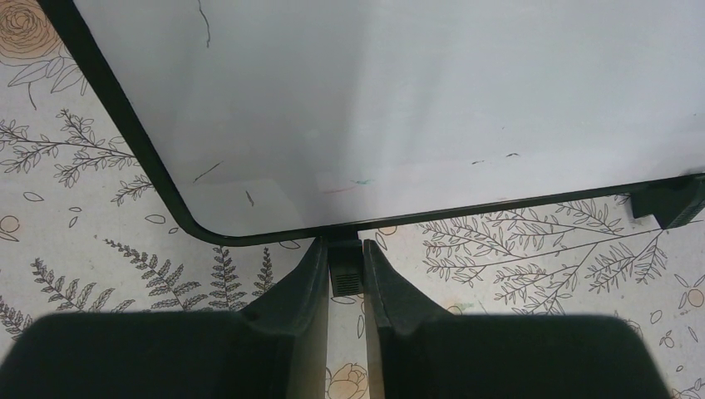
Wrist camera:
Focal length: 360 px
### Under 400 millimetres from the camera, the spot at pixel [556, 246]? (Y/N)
Y

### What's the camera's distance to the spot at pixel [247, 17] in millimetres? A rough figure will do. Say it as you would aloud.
seventy-three millimetres

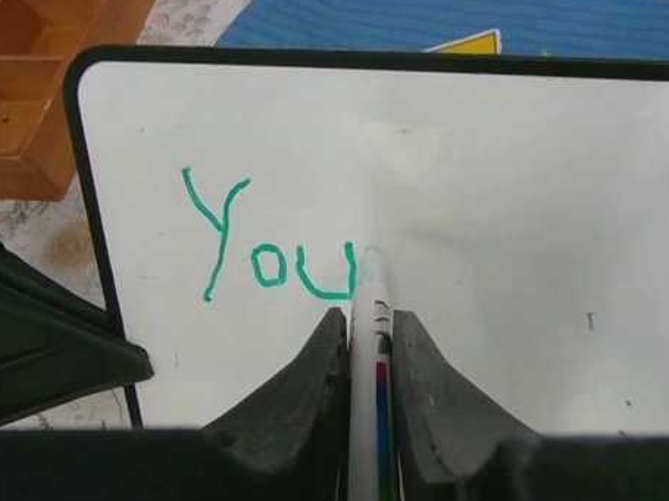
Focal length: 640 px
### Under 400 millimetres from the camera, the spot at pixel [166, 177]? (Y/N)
Y

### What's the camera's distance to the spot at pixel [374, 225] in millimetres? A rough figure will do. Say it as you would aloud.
two hundred fifteen millimetres

